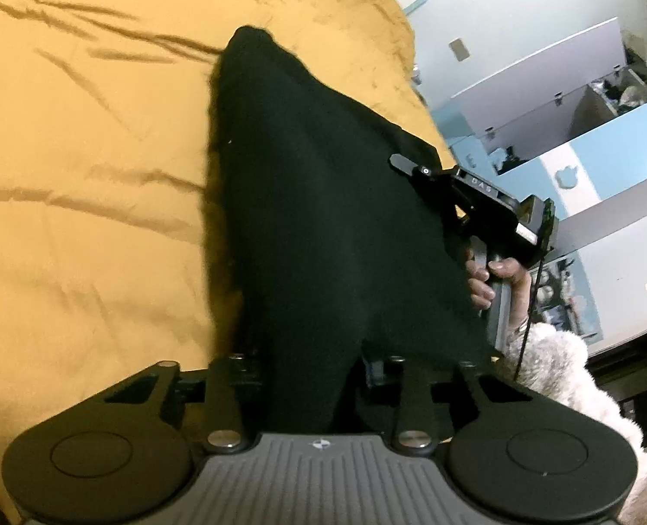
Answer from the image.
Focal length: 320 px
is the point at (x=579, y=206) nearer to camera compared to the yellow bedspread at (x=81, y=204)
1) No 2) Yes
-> 1
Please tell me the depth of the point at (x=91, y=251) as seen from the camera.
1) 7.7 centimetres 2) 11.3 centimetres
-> 2
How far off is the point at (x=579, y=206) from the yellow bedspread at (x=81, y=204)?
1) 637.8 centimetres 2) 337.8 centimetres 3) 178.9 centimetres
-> 3
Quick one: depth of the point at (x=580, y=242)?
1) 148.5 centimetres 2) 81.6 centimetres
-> 1
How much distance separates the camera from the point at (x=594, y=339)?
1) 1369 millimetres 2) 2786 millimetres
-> 1
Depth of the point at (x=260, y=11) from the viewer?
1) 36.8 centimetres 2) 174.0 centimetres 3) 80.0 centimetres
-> 1
